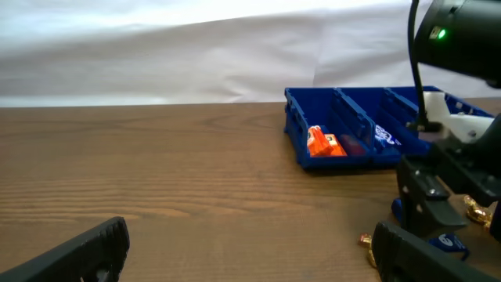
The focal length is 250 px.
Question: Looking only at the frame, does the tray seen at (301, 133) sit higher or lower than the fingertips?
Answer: In the frame, the tray seen at (301, 133) appears higher than the fingertips.

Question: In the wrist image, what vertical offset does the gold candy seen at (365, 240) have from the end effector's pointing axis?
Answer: Just 14.9 cm down.

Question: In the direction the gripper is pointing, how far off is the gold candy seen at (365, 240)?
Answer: 13.9 cm forward.

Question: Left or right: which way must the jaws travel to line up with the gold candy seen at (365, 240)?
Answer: Hmm, right.

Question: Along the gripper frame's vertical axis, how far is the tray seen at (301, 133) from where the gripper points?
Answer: Go 8.9 cm down.

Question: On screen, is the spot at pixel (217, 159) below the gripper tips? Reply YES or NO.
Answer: NO.

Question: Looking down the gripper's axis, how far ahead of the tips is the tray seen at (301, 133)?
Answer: 28.8 cm forward.

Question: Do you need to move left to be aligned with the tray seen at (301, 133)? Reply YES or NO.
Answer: NO

